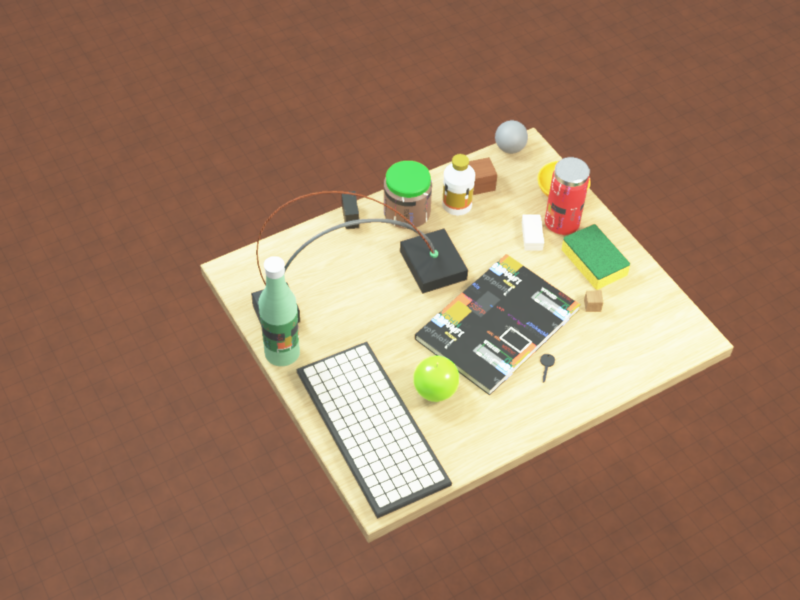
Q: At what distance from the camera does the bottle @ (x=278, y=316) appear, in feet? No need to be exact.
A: 6
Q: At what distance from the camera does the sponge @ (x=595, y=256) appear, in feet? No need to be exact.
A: 7
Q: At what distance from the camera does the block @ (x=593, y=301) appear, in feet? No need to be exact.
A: 7
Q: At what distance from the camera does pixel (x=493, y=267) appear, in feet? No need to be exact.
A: 7
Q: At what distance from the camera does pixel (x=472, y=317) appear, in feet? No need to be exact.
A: 7
